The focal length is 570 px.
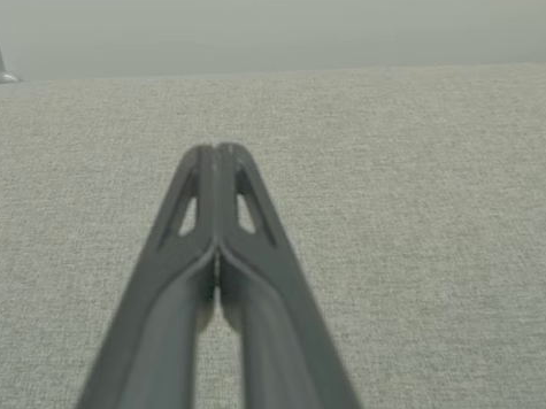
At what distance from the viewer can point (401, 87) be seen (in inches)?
17.28

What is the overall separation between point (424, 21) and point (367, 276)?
1.607 ft

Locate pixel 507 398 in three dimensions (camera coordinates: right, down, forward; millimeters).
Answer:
(90, 74, 241)

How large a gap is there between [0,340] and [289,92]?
0.269m

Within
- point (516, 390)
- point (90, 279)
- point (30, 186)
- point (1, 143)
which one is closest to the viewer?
point (516, 390)

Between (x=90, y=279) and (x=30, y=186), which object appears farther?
(x=30, y=186)

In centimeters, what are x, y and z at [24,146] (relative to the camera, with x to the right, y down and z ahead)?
(-17.1, -4.0, 36.9)

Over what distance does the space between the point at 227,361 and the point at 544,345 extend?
5.22 inches

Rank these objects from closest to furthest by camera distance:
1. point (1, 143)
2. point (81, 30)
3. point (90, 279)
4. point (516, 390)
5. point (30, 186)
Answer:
point (516, 390) → point (90, 279) → point (30, 186) → point (1, 143) → point (81, 30)

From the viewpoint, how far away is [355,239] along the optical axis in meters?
0.301

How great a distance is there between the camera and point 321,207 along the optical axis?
0.319 meters

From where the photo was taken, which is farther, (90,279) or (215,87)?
(215,87)

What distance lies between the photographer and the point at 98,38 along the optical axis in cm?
68.5

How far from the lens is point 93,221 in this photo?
0.310 meters

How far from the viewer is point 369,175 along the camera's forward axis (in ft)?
1.118

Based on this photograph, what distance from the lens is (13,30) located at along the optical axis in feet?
2.221

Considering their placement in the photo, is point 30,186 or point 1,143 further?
point 1,143

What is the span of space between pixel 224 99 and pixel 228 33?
296 millimetres

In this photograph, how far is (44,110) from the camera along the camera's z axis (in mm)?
413

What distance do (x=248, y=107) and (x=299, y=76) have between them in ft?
0.238

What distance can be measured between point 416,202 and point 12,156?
0.259 meters

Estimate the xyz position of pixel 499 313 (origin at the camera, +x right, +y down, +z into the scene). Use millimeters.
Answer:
(98, 46, 270)

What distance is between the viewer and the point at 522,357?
10.02 inches
